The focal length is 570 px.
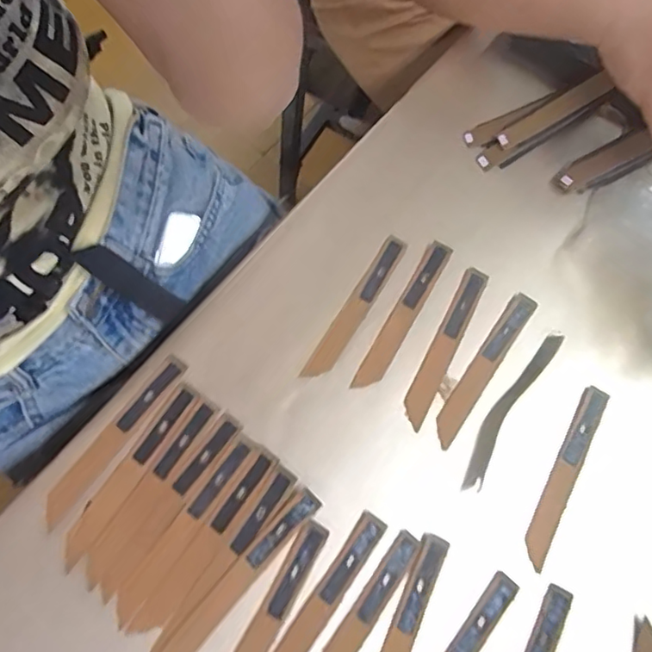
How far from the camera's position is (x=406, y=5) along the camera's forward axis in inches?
23.18

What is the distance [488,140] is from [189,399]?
1.002 feet

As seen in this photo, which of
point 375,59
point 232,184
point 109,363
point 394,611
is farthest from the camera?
point 375,59

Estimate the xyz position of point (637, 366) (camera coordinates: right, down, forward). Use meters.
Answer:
(0.219, 0.027, 0.414)

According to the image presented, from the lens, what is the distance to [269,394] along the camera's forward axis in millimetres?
389

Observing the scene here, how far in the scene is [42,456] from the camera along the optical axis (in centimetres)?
45.1

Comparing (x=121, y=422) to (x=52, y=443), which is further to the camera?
(x=52, y=443)

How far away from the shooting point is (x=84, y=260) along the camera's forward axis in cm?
39.2

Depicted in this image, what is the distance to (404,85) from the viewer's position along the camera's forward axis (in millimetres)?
658

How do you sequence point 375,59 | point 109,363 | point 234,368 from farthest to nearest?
point 375,59 → point 109,363 → point 234,368

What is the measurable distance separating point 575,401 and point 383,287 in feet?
0.50

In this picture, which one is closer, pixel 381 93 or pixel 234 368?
pixel 234 368

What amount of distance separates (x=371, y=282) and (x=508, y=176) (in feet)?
0.48

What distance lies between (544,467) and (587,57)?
1.064ft

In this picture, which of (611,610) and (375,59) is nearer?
(611,610)

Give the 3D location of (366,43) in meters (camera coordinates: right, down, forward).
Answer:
(0.047, -0.329, 0.647)

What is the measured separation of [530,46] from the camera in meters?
0.48

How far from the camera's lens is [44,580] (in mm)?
342

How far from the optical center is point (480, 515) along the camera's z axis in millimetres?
378

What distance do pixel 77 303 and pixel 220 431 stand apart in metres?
0.14

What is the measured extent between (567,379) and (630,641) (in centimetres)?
15.8

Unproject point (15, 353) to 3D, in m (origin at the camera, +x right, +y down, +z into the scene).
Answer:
(-0.224, 0.020, 0.403)

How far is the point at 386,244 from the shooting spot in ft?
1.40
